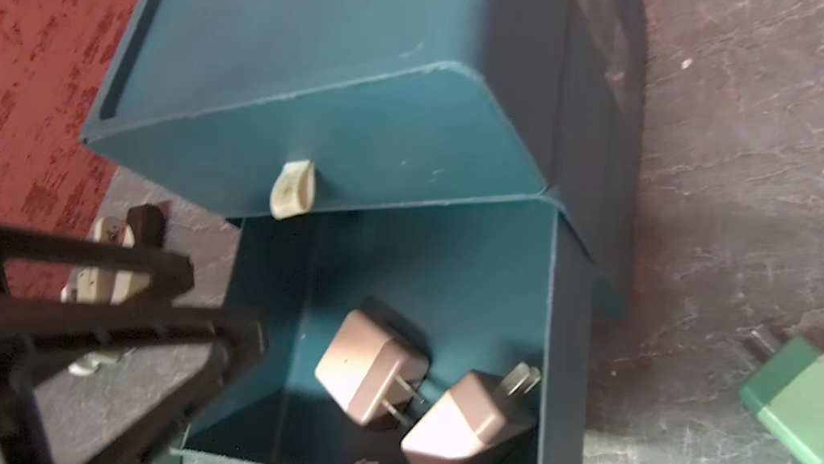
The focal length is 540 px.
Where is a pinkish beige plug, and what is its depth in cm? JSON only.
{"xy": [372, 371], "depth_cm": 26.7}
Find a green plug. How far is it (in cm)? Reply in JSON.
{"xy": [802, 394], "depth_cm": 25.1}
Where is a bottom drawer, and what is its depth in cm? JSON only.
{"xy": [485, 273], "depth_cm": 28.8}
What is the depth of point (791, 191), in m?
0.310
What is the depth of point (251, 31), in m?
0.202
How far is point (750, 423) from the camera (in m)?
0.280
